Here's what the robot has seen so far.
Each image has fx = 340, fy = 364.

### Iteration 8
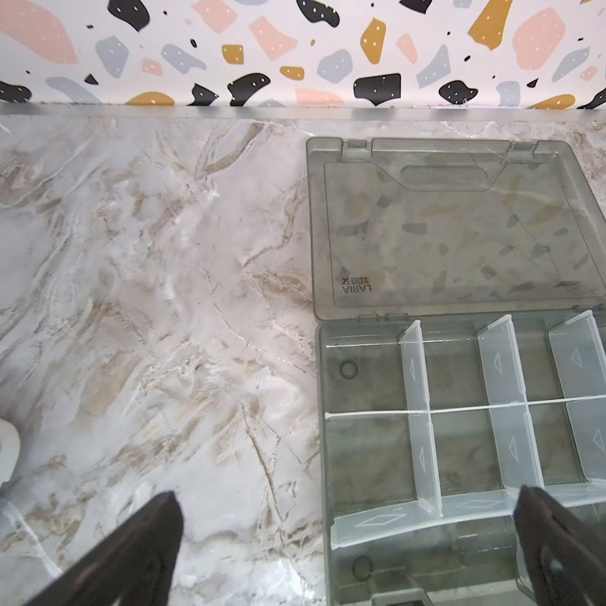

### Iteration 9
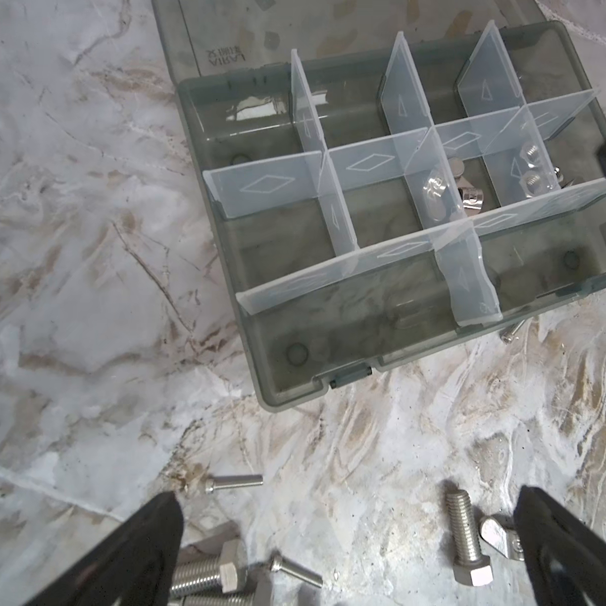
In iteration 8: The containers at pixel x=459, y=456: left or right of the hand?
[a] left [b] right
b
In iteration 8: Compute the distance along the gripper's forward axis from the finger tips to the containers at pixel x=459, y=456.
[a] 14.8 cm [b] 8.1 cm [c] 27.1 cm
a
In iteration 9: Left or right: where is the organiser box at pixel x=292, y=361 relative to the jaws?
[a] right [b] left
b
